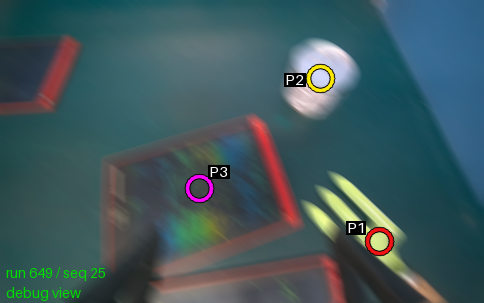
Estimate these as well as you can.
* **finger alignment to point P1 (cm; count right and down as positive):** +16.3, +10.3
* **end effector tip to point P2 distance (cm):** 20.8
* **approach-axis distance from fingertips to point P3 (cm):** 11.5
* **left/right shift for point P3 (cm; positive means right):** -6.0
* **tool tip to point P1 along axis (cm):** 7.1
